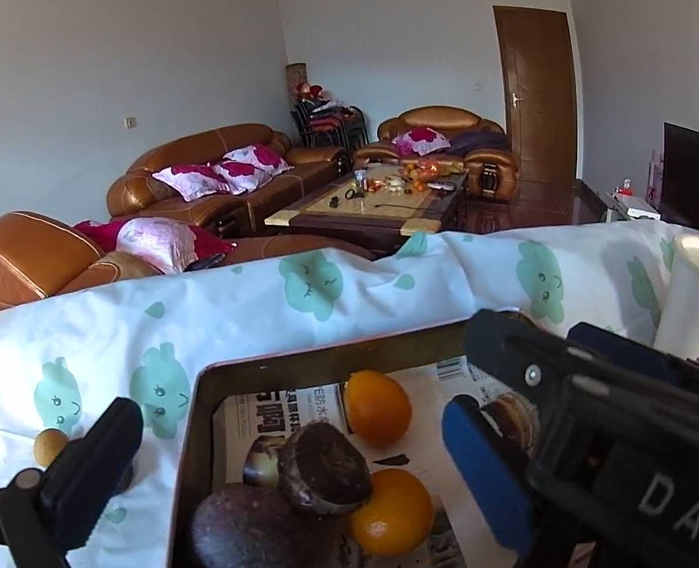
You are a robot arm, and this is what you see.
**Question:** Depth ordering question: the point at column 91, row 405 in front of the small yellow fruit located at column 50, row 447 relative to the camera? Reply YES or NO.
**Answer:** NO.

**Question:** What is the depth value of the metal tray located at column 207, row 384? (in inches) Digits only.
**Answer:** 7.2

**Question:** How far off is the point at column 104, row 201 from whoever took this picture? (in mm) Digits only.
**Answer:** 2117

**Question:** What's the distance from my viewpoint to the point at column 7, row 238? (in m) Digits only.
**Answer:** 0.778

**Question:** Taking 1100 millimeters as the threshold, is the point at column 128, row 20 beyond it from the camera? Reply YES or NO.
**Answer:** YES.

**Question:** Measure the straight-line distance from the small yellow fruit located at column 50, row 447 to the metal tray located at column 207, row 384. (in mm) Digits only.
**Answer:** 121

